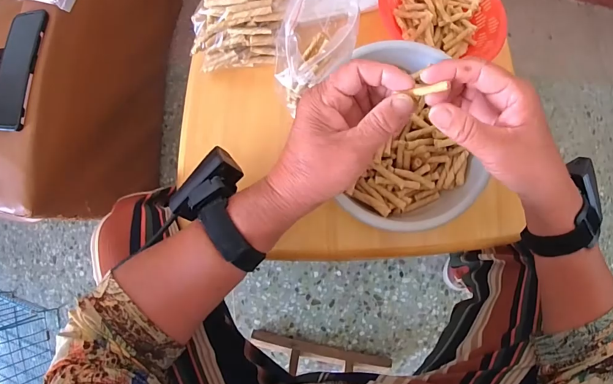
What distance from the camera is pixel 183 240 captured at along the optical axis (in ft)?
0.960

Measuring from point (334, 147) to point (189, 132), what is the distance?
0.229 meters

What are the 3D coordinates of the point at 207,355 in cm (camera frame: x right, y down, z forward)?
(-11.1, 17.9, 37.4)

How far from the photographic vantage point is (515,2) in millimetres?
840

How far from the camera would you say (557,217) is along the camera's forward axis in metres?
0.247

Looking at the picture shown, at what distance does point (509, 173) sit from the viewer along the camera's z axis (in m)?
0.244

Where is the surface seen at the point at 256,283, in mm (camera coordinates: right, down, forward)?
(-116, 208, 833)

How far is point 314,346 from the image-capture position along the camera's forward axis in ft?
2.526

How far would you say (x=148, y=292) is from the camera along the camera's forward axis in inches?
11.05

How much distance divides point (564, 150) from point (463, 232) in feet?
2.203

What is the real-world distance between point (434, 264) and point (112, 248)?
0.697 meters

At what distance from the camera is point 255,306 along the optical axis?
824 millimetres

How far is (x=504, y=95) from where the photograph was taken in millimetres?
241

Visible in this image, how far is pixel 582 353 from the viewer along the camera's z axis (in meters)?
0.259

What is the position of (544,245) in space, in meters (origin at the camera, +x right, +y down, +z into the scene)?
(0.200, 0.054, 0.275)
